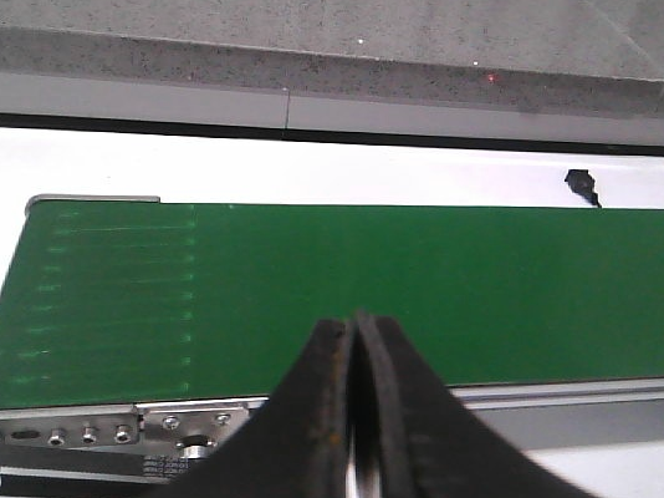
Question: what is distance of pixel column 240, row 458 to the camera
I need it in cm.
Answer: 7.0 centimetres

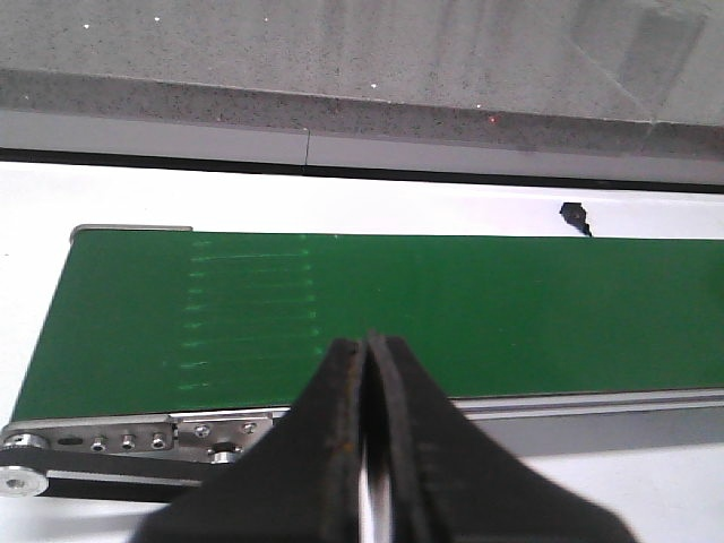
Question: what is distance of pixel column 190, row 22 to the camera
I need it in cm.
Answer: 63.0 centimetres

